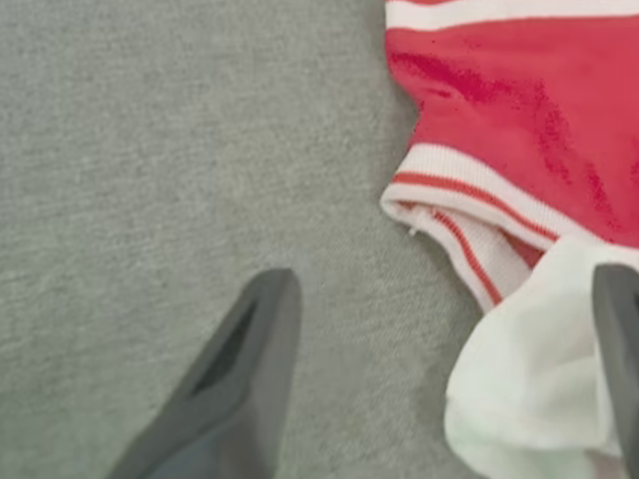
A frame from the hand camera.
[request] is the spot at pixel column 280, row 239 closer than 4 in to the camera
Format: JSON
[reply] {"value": false}
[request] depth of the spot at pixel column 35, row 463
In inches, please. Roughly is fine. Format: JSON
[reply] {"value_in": 7}
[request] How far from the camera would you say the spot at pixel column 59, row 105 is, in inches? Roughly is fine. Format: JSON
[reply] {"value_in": 8}
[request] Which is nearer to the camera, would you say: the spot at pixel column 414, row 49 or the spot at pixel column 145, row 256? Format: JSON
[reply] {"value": "spot at pixel column 145, row 256"}
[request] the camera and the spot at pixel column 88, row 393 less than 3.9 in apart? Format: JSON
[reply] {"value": false}
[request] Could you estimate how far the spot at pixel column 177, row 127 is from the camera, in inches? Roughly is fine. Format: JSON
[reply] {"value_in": 8}
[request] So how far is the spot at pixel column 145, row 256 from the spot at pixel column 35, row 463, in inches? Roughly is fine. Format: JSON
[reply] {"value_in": 2}
